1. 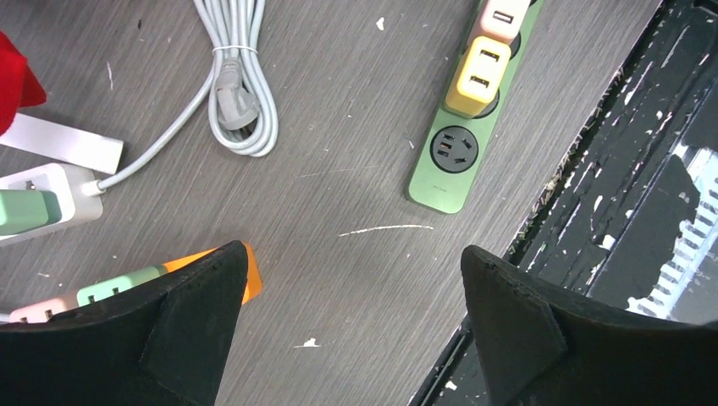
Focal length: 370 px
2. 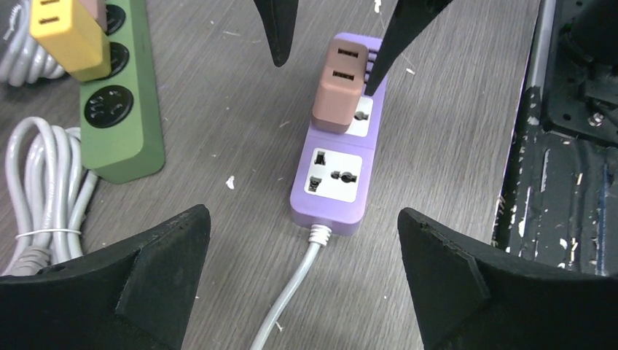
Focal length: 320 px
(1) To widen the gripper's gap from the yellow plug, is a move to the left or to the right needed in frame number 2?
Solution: right
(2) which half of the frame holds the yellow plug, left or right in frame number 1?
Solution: right
